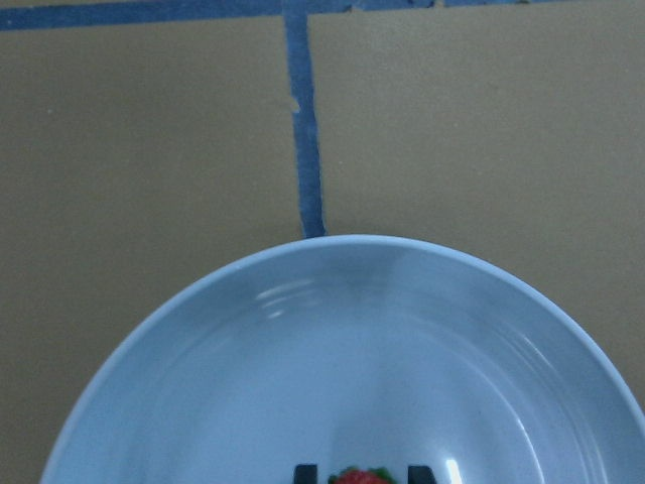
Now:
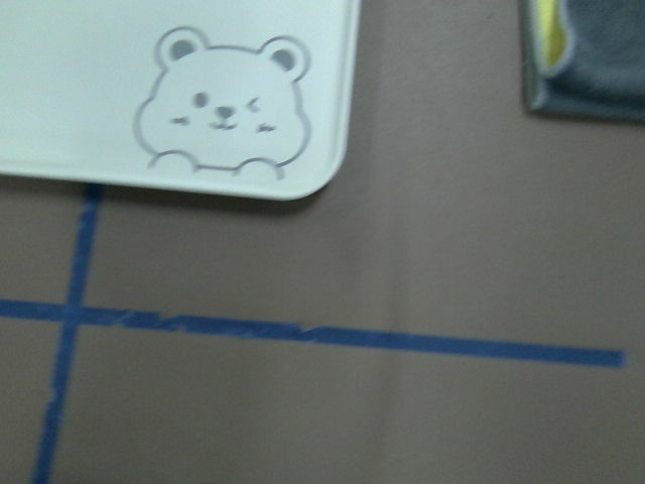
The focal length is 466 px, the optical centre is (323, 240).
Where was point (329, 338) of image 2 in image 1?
out of view
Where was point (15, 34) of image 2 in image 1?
out of view
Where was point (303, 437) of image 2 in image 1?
out of view
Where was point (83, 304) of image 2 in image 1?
out of view
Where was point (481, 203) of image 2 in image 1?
out of view
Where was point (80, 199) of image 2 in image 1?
out of view
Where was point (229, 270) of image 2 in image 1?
out of view
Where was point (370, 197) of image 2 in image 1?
out of view
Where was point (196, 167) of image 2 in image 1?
out of view
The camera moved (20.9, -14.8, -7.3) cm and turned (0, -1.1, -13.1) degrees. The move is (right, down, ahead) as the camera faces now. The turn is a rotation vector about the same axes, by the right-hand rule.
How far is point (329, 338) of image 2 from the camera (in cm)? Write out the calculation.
Same point in image 1: out of view, so can't triangulate
Depth: about 27.8 cm
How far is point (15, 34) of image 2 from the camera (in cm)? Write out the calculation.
Same point in image 1: out of view, so can't triangulate
Depth: about 28.3 cm
